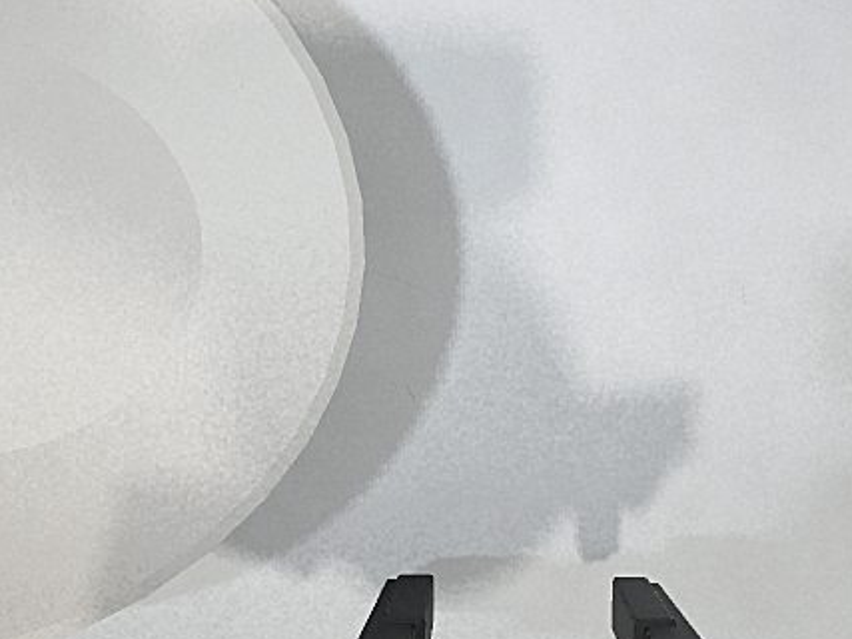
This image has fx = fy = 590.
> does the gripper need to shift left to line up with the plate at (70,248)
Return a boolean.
true
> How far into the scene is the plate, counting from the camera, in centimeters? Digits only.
12.5
